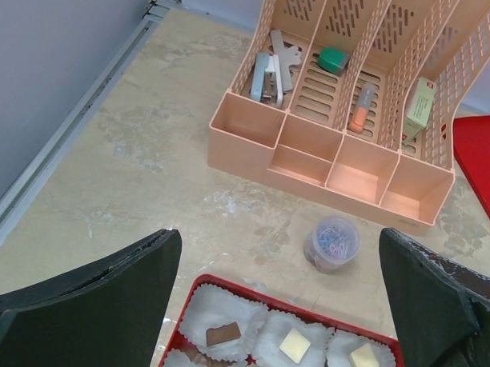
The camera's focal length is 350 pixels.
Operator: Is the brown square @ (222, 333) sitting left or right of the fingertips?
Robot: Going by the photo, left.
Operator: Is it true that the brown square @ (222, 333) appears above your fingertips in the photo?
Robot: No.
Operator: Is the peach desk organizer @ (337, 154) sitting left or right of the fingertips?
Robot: Going by the photo, right.
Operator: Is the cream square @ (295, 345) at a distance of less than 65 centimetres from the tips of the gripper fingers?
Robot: Yes
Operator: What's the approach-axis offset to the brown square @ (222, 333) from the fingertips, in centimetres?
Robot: The brown square @ (222, 333): 4.1 centimetres.
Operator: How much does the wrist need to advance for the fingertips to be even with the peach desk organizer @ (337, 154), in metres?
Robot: The peach desk organizer @ (337, 154): 0.246 metres.
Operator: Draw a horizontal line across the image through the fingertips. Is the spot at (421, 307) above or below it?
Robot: In the image, the spot at (421, 307) is below the fingertips.
